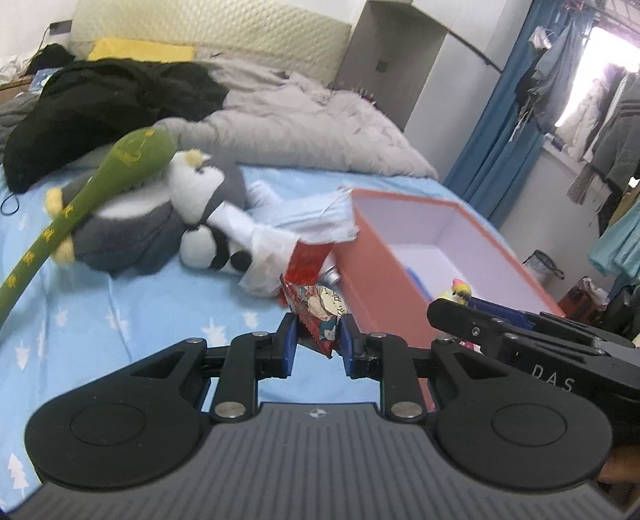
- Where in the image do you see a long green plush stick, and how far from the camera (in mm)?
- column 80, row 196, 269 mm
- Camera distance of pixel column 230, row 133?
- 595 mm
